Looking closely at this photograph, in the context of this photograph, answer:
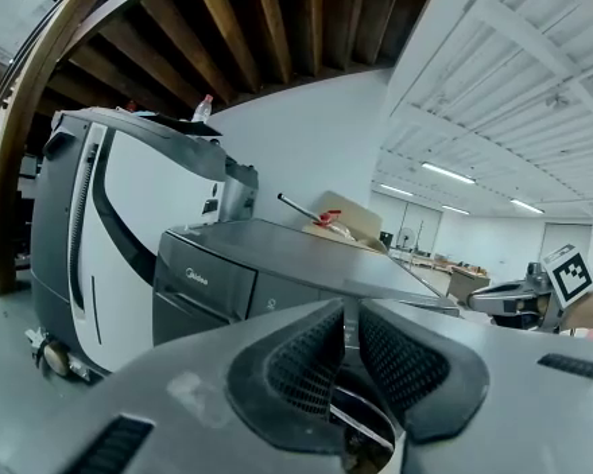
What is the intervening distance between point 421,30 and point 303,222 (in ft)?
5.873

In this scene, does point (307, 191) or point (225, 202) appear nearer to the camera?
point (225, 202)

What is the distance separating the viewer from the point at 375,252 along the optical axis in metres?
0.790

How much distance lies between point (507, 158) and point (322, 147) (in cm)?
289.9

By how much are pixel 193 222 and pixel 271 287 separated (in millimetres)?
465

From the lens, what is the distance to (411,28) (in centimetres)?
88.9

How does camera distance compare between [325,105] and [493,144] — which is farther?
[493,144]

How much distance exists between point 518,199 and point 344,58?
5110 mm

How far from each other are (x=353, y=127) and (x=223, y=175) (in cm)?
134.7

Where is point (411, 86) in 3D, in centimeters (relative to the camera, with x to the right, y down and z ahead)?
(120.6, -165.4, 160.9)

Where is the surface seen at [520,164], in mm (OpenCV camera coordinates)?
(3415, -1001, 1804)

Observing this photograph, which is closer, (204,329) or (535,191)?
(204,329)

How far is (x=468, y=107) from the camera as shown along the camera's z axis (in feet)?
4.786

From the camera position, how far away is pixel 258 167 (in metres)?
1.729

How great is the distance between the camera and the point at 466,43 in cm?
77.1

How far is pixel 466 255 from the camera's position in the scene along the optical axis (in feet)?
14.954

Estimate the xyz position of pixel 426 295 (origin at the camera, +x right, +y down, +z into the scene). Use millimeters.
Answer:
(256, 130, 359)

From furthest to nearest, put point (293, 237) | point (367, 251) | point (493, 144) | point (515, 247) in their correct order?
point (515, 247)
point (493, 144)
point (367, 251)
point (293, 237)

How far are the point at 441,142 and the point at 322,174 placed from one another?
236.7 centimetres

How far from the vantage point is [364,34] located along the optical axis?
1.030 m

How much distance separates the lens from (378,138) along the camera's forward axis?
1.645 meters

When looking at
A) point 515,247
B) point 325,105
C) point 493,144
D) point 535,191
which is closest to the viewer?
point 325,105

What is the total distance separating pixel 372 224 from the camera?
166.0 centimetres
